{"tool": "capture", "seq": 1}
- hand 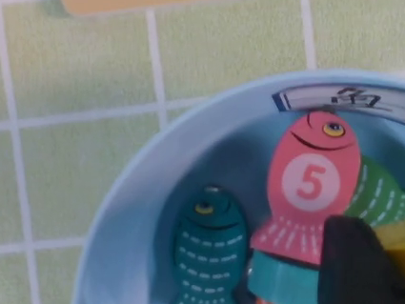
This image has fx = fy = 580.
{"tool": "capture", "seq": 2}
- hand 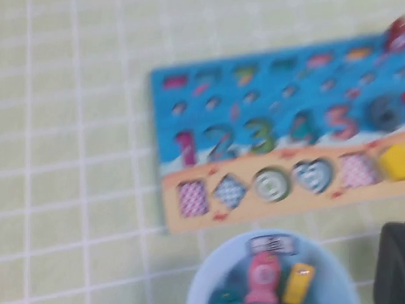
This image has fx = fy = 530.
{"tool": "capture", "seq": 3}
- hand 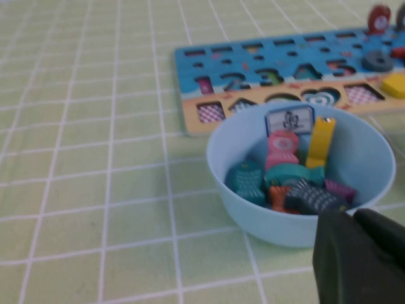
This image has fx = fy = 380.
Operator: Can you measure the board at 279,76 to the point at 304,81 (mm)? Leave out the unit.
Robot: 28
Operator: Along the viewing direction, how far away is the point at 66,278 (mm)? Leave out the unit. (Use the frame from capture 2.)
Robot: 437
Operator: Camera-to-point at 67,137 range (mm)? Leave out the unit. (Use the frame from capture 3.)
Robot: 357
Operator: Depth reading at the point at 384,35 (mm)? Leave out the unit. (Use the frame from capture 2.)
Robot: 544
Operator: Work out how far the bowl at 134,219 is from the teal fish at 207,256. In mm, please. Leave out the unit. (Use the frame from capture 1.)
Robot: 25
